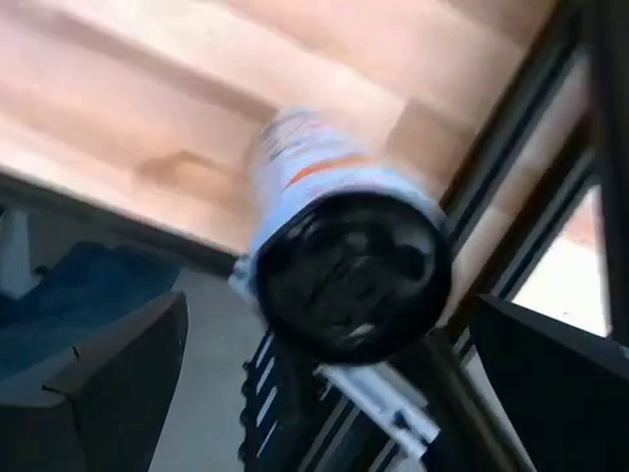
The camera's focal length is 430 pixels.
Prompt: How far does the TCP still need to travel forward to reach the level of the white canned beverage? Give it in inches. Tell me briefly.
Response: 0.5 in from the fingertips.

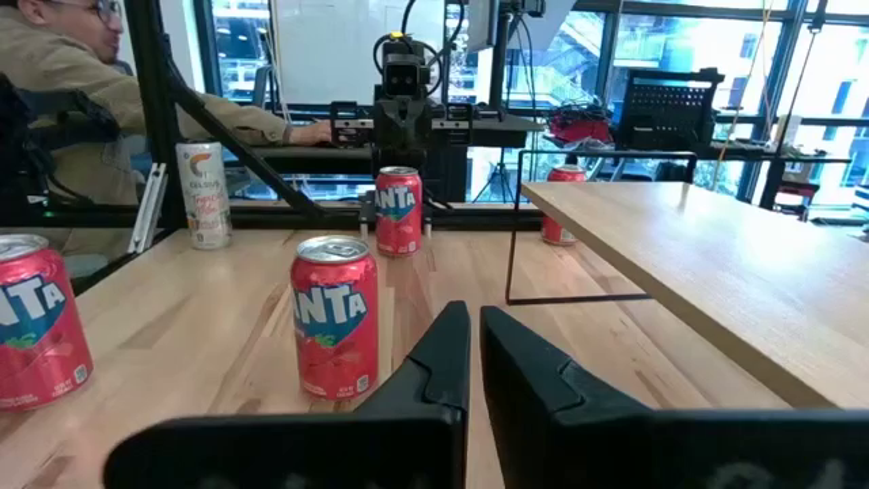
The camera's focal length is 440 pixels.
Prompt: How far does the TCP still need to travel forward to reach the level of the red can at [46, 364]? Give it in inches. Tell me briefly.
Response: 6.9 in from the fingertips.

